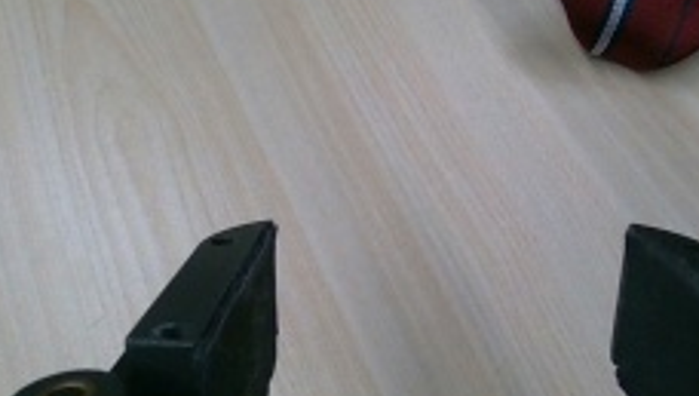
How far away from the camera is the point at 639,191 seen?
0.613 feet

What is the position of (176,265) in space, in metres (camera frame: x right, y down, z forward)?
(-0.050, 0.020, 0.197)

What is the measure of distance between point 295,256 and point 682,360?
0.125 metres

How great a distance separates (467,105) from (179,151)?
90mm

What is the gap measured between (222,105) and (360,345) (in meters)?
0.087

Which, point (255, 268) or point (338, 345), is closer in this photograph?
point (255, 268)

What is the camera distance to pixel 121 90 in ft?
0.721

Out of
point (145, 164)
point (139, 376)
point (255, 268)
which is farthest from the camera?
point (145, 164)

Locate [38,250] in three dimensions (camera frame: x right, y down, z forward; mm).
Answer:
(-93, 16, 204)

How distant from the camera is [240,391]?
3.35 inches

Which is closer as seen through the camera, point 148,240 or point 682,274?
point 682,274

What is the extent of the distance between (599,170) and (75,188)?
0.519 feet

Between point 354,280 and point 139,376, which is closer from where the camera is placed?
point 139,376

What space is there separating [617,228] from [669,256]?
0.101 metres

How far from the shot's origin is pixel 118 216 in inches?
8.06

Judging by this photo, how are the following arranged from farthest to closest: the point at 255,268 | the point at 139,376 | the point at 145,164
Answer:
1. the point at 145,164
2. the point at 255,268
3. the point at 139,376

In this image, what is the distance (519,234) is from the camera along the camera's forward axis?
18.7 centimetres

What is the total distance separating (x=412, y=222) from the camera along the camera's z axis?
0.192 meters

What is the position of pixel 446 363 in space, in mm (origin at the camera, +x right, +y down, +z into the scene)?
(26, 45, 177)

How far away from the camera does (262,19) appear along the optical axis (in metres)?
0.222

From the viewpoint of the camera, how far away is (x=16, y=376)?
0.191 m

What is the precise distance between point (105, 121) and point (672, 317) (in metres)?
0.182

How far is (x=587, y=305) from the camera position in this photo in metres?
0.178
